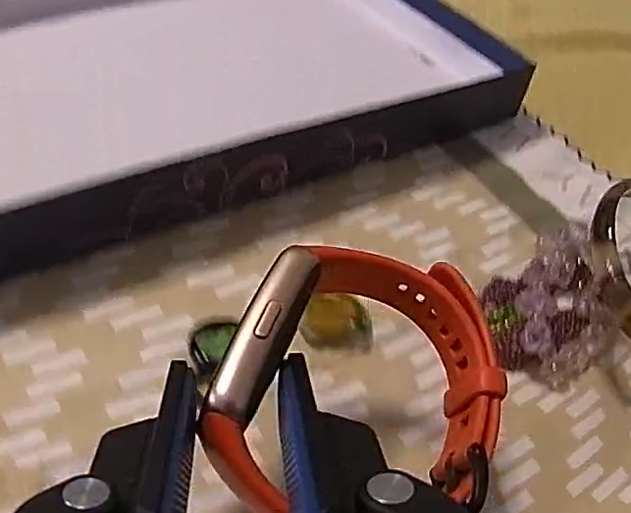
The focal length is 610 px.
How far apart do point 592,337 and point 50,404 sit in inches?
7.07

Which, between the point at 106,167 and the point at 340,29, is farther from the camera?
the point at 340,29

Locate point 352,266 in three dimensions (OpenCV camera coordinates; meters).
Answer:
(0.009, 0.002, 0.141)

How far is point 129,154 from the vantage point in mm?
224

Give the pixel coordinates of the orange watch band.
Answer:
(432, 305)

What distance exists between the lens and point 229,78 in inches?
10.65

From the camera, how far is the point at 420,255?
216 millimetres

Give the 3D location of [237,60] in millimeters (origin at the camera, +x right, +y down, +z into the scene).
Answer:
(-36, -95, 282)

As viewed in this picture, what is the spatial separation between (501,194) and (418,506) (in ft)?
0.63

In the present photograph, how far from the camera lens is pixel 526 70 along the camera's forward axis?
0.869 feet

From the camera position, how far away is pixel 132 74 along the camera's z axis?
261 mm

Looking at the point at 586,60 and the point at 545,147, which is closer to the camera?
the point at 545,147

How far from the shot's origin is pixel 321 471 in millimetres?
87

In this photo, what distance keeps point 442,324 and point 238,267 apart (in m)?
0.08

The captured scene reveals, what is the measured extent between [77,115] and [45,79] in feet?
0.11

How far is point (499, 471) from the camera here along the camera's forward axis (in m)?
0.16

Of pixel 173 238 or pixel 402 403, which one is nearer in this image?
pixel 402 403

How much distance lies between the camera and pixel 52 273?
18.1cm

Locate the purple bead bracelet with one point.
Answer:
(550,314)
